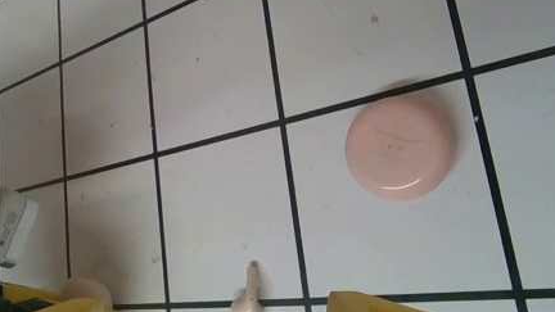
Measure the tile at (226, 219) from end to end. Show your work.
Actual size: about 8.9 cm
Edge pixels: (216, 144), (236, 290)
Size in pixels = sqrt((236 - 216)^2 + (290 - 144)^2) = 147 px
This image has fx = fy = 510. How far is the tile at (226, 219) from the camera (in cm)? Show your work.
Distance = focal length * actual size / size in pixels = 510 * 8.9 / 147 = 30.9 cm
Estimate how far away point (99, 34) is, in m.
0.405
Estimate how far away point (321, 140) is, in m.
0.278
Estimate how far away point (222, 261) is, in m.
0.307
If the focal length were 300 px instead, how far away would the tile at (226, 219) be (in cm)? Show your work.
Distance = focal length * actual size / size in pixels = 300 * 8.9 / 147 = 18.2 cm
